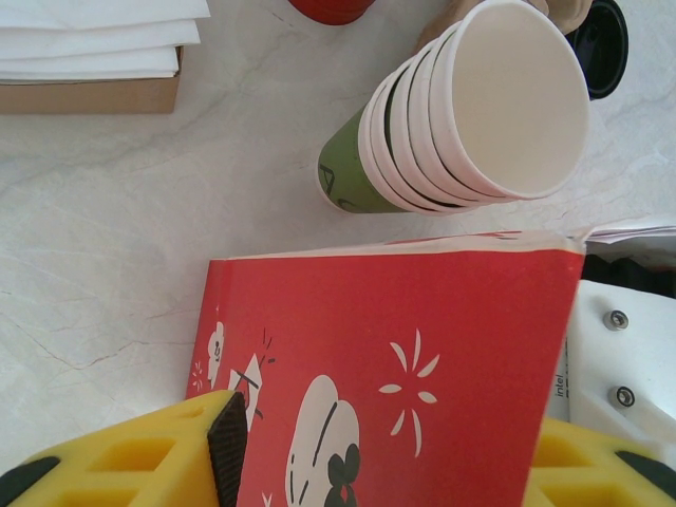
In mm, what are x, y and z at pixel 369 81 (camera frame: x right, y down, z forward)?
(31, -145, 346)

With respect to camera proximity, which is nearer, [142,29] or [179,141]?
[142,29]

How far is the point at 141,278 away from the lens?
0.272 meters

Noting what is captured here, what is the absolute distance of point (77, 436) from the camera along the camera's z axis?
0.255 meters

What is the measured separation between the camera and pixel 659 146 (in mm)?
521

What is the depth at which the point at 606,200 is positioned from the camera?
47.5 cm

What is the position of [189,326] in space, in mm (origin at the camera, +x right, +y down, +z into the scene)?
(-98, 49, 284)

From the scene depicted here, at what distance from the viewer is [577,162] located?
19.0cm

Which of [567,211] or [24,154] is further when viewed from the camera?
[567,211]

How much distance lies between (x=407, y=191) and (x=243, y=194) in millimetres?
137

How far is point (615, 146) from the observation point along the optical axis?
483 mm

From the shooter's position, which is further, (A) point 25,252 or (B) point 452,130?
(A) point 25,252

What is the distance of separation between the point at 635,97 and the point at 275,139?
46.8 cm

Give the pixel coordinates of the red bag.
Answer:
(391, 360)

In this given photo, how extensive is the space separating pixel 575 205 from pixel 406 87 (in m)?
0.354

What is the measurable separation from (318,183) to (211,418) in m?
0.261

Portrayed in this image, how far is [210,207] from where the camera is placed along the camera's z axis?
0.956ft

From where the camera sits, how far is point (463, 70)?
7.86 inches
